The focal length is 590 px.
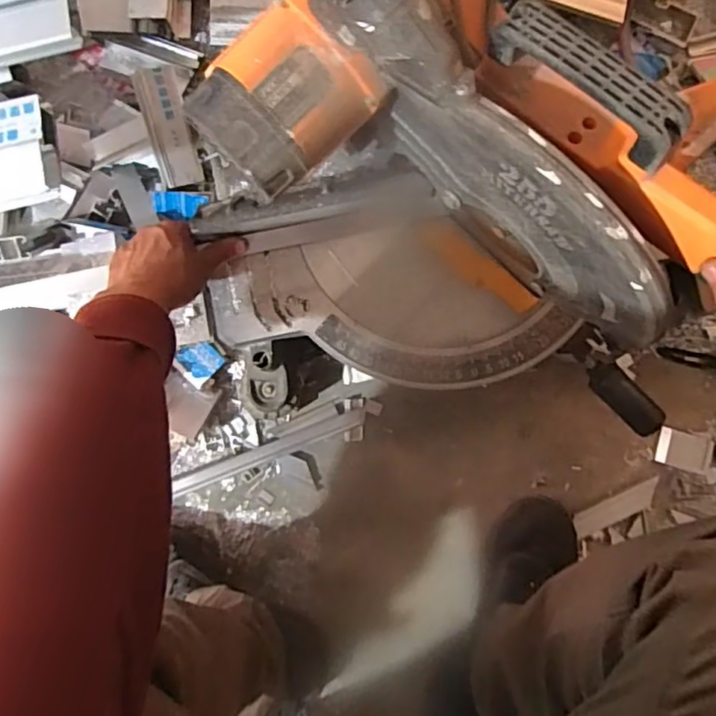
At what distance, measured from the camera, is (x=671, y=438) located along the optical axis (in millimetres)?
724

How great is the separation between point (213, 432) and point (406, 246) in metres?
0.333

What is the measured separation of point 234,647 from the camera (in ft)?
1.785

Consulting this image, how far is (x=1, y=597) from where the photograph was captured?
10.49 inches

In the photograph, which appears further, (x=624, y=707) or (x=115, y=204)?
(x=115, y=204)

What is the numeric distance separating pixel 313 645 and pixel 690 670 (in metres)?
0.479

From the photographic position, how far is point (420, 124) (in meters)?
0.412

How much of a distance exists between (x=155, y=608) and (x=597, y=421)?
1.851 ft

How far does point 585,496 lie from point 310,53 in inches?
23.60

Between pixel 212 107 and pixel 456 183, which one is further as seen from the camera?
pixel 456 183

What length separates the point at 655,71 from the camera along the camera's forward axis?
0.675 metres

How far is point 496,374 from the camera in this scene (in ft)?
1.957

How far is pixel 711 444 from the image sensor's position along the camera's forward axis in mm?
723

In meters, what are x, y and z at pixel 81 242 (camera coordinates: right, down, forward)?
(-0.308, -0.133, 0.645)

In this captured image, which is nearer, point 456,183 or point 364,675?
point 456,183

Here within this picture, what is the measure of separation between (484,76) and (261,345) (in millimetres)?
339

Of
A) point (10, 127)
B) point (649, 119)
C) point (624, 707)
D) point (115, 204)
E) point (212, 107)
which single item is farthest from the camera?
point (115, 204)

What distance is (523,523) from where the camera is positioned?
2.286 ft

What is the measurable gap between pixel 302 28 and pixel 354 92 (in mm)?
53

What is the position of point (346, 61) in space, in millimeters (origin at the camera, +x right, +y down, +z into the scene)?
(-8, -202, 376)

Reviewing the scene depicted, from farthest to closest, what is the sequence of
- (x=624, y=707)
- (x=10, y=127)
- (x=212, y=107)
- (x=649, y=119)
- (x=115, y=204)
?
(x=115, y=204), (x=10, y=127), (x=624, y=707), (x=212, y=107), (x=649, y=119)

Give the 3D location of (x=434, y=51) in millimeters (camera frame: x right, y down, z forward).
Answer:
(45, -183, 328)

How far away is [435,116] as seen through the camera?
37.8 cm
